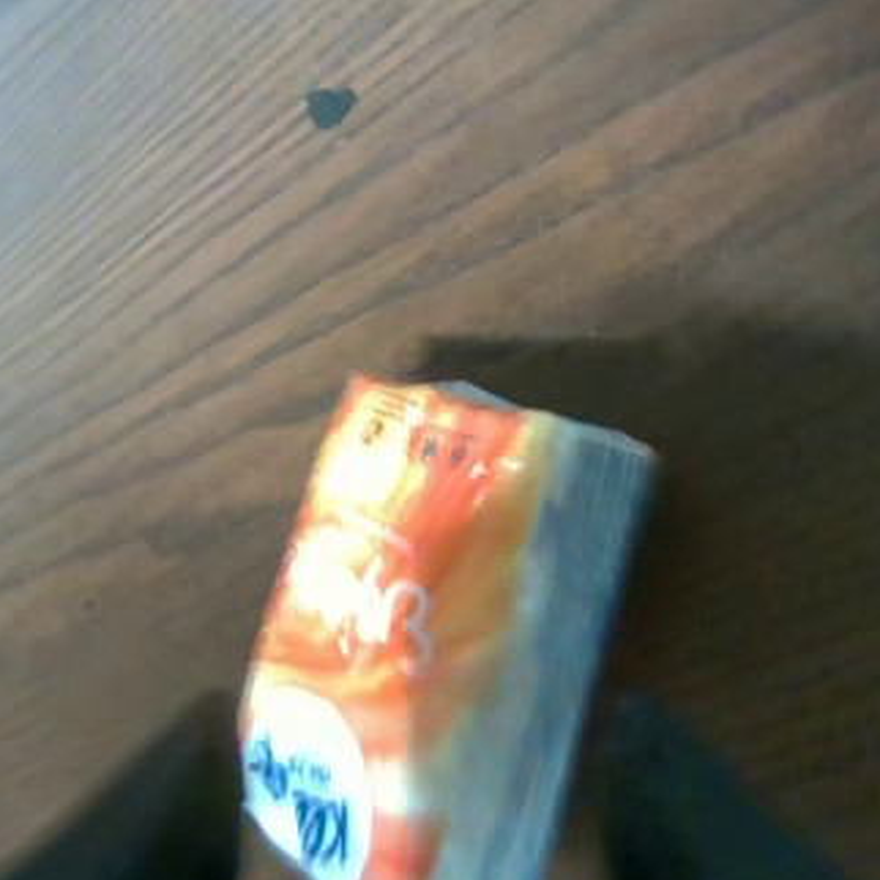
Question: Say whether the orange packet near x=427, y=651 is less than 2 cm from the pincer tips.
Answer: yes

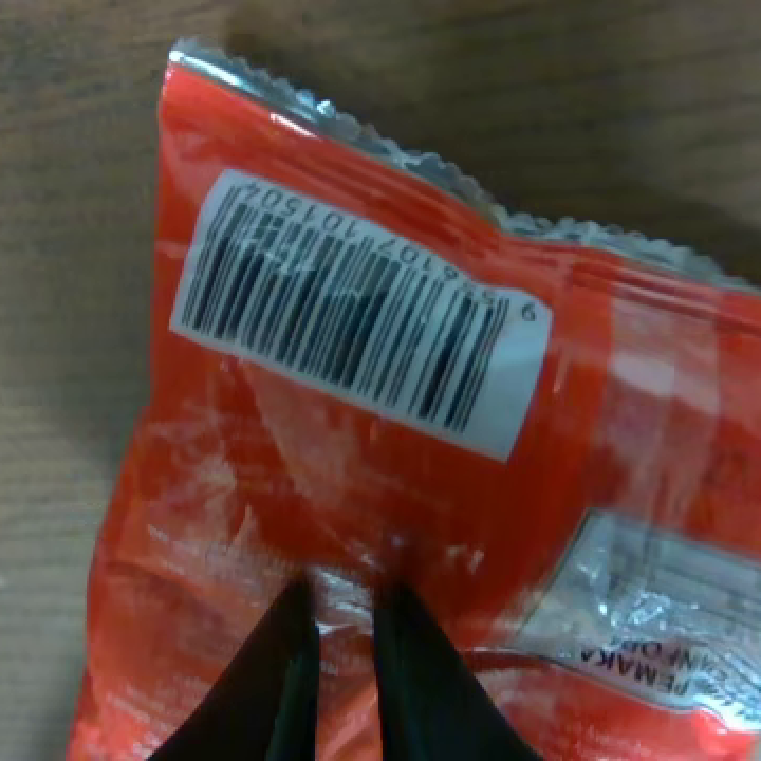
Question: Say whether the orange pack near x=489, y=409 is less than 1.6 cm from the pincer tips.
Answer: no

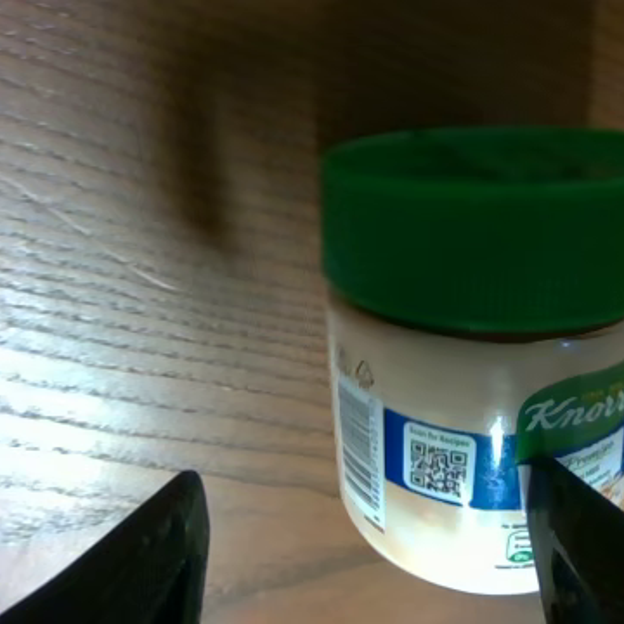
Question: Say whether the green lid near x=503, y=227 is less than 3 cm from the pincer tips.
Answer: no

